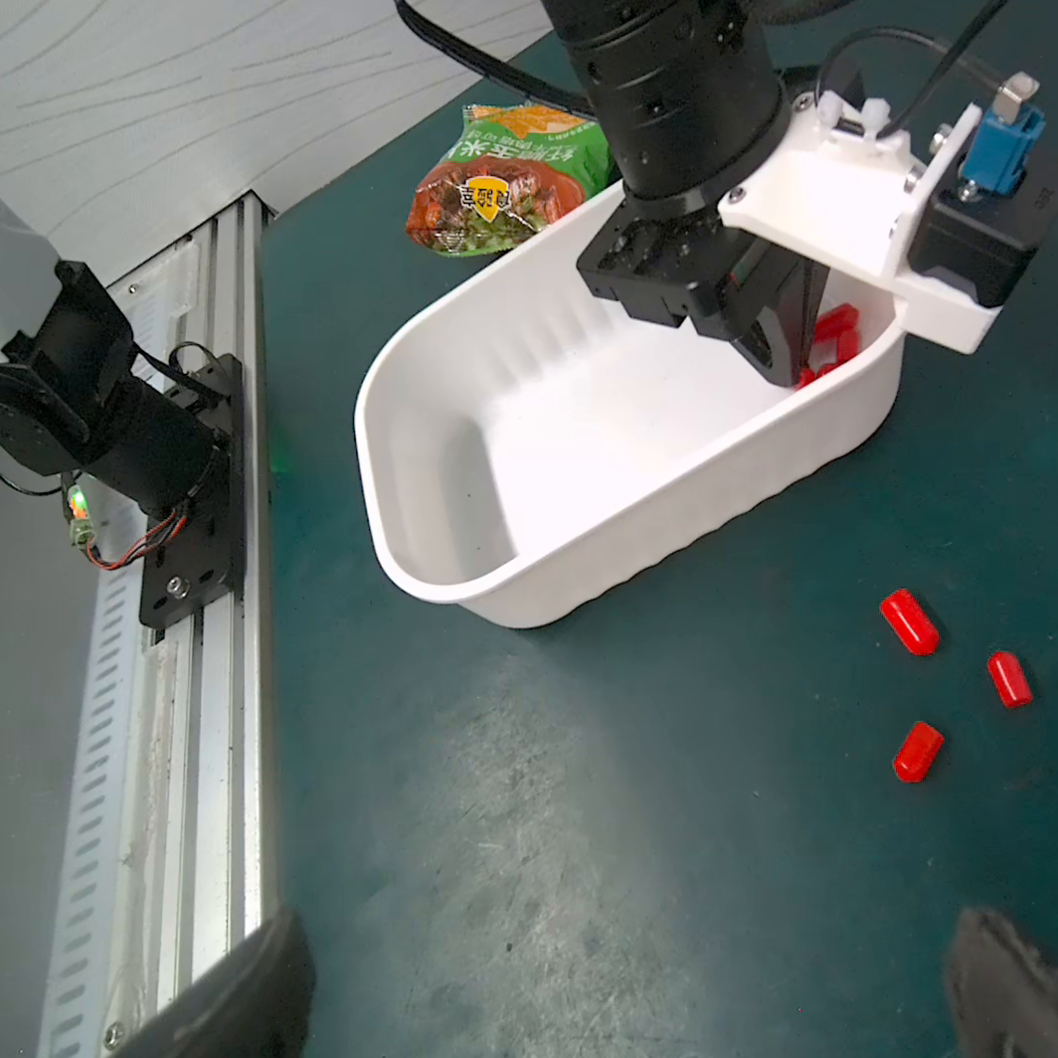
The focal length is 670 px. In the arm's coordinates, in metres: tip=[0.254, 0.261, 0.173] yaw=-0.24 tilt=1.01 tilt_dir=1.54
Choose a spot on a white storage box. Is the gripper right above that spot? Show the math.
White storage box: at (631, 556)
Spot straight below the gripper: (767, 976)
Gap right in the picture: about -0.041 m
Gap up in the picture: about 0.151 m
Picture right, in the arm's axes = (cos(yaw), sin(yaw)) = (cos(-0.24), sin(-0.24)) = (0.971, -0.238)
Picture up, in the arm's axes = (-sin(yaw), cos(yaw)) = (0.238, 0.971)
Move = gap right * picture right + gap up * picture up = -0.041 * (0.971, -0.238) + 0.151 * (0.238, 0.971) = (-0.004, 0.156) m
Target = tip + move = (0.254, 0.261) + (-0.004, 0.156) = (0.250, 0.417) m
Distance to move = sqrt((-0.004)^2 + 0.156^2) = 0.156 m
Lined up (within 0.02 m)? 0.156 >= 0.02, so no
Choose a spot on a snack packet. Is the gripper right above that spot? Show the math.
Snack packet: at (504, 182)
Spot straight below the gripper: (767, 976)
Gap right in the picture: about -0.112 m
Gap up in the picture: about 0.396 m
Picture right, in the arm's axes = (cos(yaw), sin(yaw)) = (cos(-0.24), sin(-0.24)) = (0.971, -0.238)
Picture up, in the arm's axes = (-sin(yaw), cos(yaw)) = (0.238, 0.971)
Move = gap right * picture right + gap up * picture up = -0.112 * (0.971, -0.238) + 0.396 * (0.238, 0.971) = (-0.015, 0.411) m
Target = tip + move = (0.254, 0.261) + (-0.015, 0.411) = (0.239, 0.672) m
Distance to move = sqrt((-0.015)^2 + 0.411^2) = 0.411 m
Lined up (within 0.02 m)? 0.411 >= 0.02, so no
